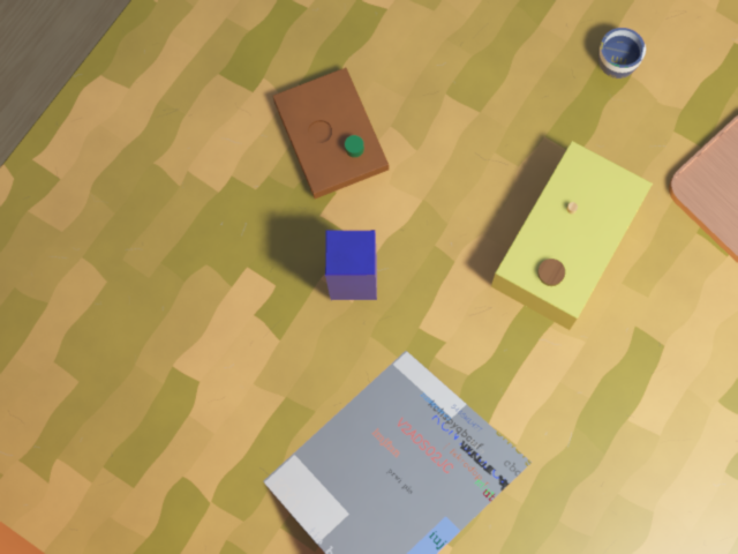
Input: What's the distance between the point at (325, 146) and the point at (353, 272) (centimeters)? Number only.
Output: 14.9
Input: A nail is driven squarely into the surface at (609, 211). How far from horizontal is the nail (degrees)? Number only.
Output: 90
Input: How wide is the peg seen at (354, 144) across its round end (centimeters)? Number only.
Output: 1.6
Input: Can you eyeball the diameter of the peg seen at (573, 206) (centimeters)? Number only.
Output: 0.8
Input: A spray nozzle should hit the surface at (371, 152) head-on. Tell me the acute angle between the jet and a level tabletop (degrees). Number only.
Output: 90
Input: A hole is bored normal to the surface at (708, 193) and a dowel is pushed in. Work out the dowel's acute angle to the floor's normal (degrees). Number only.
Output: 0
